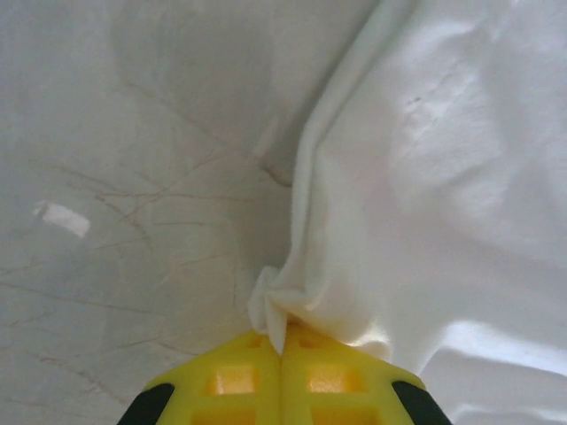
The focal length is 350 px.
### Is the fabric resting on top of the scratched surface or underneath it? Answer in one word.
On

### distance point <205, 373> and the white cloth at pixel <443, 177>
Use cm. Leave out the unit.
7.3

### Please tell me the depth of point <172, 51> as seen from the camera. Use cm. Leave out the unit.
6.7

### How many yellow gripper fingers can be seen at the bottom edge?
There are two yellow gripper fingers.

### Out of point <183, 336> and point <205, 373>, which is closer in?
point <205, 373>

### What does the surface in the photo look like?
It is a smooth, pale grey surface with brownish scratches or marks.

